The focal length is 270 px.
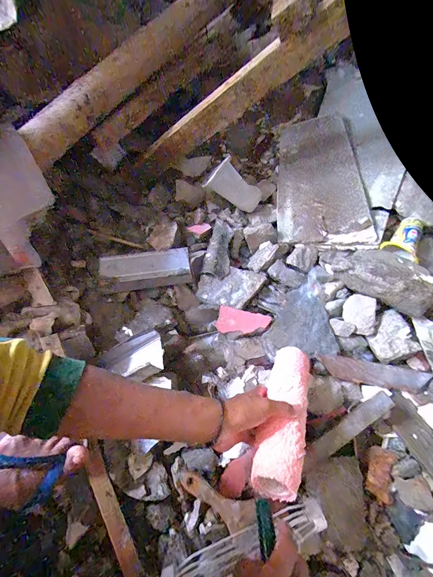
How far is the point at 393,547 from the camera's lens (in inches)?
16.50

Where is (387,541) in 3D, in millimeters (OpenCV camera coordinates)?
(270, 401, 423)

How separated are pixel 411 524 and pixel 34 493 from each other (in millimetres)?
570

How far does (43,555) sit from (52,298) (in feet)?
1.301

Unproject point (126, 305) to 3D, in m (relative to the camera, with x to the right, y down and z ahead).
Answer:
(-0.193, 0.037, 0.573)

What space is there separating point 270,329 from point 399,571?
1.350 feet

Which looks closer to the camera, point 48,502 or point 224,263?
point 48,502

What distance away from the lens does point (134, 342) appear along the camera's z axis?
49.7 cm

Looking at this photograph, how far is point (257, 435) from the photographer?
1.200ft

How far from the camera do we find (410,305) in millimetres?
492

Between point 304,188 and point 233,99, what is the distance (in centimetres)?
25.8

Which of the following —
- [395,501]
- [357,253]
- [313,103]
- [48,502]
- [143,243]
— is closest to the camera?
[48,502]

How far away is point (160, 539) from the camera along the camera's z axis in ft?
1.326

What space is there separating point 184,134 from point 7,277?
0.480m

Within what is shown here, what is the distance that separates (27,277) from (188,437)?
445 millimetres

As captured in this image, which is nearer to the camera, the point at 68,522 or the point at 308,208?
the point at 68,522

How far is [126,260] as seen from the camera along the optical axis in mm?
573

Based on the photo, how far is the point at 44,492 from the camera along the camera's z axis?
0.377m

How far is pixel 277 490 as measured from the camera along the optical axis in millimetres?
336

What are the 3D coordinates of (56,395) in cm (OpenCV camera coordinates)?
(-16.4, 11.0, 27.5)

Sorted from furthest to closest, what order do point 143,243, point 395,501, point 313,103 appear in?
point 313,103 > point 143,243 > point 395,501

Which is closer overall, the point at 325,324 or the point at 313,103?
the point at 325,324

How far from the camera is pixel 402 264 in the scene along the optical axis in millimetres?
537
